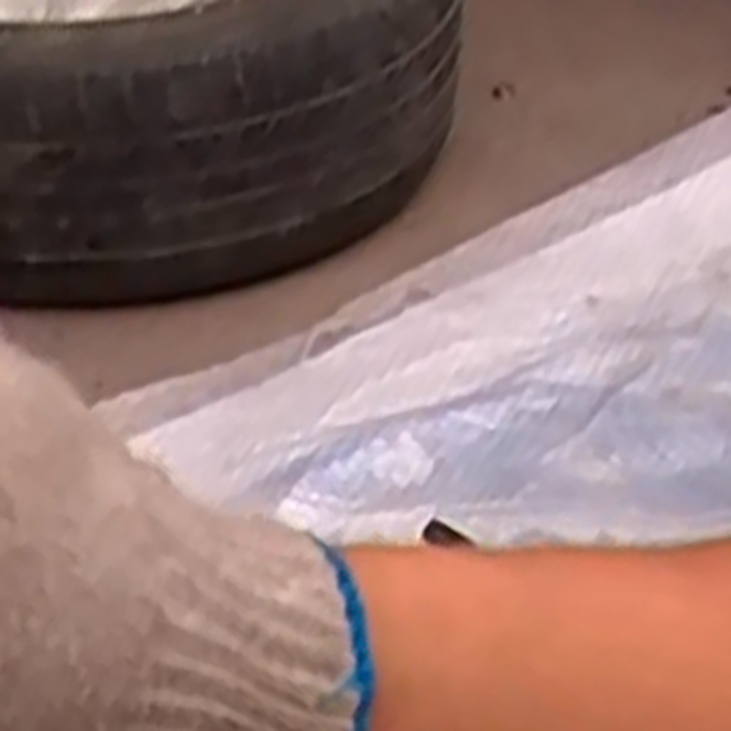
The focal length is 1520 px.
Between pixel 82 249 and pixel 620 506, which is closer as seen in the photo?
pixel 620 506

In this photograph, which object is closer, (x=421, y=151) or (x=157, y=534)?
(x=157, y=534)

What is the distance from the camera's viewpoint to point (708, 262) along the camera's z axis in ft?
4.176

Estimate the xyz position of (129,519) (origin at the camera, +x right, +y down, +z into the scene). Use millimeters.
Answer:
(-33, 21, 209)

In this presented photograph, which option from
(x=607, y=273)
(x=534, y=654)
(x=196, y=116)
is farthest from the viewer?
(x=607, y=273)

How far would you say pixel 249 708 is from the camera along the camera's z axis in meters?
0.228

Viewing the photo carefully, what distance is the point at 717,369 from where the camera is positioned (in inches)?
46.04

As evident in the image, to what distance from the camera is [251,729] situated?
0.751 ft

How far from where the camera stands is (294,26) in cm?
115.5

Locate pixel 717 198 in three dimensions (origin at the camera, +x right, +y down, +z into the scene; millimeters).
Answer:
(293, -138, 1315)

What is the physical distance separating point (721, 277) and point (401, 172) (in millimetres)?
270

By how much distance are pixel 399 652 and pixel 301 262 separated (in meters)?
1.027

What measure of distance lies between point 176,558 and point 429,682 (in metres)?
0.056

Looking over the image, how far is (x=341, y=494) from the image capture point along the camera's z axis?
103.2 centimetres

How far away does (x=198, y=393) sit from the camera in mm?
1111

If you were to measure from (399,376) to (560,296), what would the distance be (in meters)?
0.167

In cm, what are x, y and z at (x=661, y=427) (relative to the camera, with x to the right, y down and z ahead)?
(20.4, 4.4, 106.8)

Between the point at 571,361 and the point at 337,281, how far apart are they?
0.221 m

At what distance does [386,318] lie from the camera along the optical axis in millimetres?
1147

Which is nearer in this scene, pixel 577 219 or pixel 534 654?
pixel 534 654

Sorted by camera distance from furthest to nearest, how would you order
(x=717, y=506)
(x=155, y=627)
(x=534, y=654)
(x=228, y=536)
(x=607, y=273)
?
(x=607, y=273) → (x=717, y=506) → (x=534, y=654) → (x=228, y=536) → (x=155, y=627)

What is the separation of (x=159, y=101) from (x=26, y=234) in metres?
0.150

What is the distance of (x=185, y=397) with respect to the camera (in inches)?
43.49
